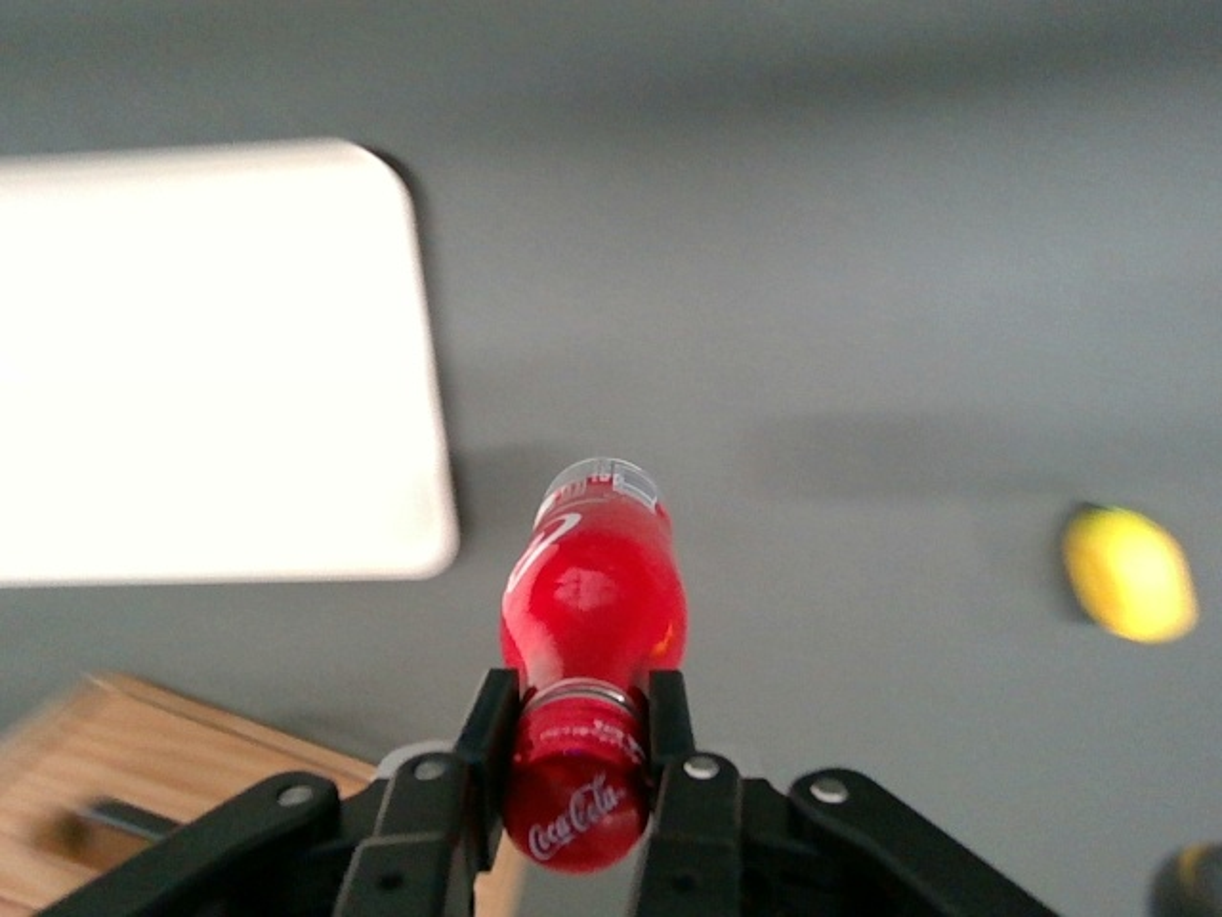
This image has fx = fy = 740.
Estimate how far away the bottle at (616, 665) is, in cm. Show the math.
Real span ≈ 3.9 cm
Edges: (508, 665), (676, 665)
Span in pixels = 676 - 508 = 168 px
Depth = focal length × real span / span in pixels = 740 × 3.9 / 168 = 17.2 cm
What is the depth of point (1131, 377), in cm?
42.4
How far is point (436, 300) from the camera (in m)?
0.428
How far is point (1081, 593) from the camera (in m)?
0.473
